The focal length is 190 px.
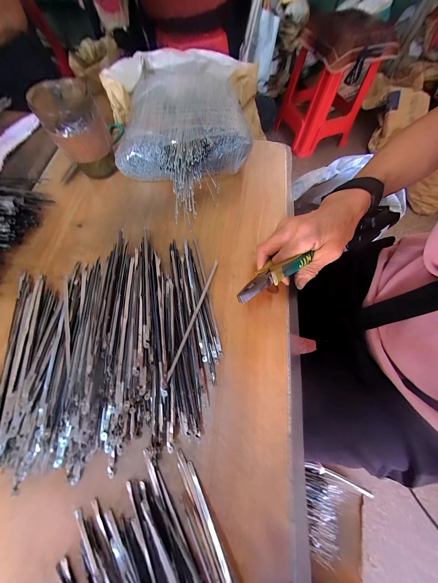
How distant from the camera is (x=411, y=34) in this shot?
142.6 cm

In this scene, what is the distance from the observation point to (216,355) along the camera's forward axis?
240mm

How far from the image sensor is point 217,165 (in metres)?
0.334

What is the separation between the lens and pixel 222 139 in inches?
11.75

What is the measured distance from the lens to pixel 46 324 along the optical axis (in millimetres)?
241

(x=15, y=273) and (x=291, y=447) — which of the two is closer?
(x=291, y=447)

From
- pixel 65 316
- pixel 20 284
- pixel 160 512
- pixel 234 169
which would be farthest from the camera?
pixel 234 169

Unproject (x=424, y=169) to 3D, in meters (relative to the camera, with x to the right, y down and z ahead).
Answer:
(0.292, -0.174, 0.265)

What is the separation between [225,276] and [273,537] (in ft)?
0.943

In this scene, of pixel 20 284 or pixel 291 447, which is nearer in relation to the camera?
pixel 291 447

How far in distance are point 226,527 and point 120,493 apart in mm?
113

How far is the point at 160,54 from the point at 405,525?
5.152 feet

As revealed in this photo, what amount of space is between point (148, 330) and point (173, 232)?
172mm

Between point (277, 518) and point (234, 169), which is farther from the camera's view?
point (234, 169)

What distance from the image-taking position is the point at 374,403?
251 millimetres

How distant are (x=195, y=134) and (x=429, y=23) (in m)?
2.660

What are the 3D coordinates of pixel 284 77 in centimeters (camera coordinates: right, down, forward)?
(64.8, -211.3, 184.5)

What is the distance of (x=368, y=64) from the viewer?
1152 millimetres

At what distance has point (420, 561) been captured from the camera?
61.2 centimetres

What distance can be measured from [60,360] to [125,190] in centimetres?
30.4

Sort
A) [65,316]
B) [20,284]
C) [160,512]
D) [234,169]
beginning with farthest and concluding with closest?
[234,169]
[20,284]
[65,316]
[160,512]

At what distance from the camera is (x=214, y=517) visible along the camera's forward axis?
0.188 meters

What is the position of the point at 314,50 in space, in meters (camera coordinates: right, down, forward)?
(0.652, -1.652, 1.280)
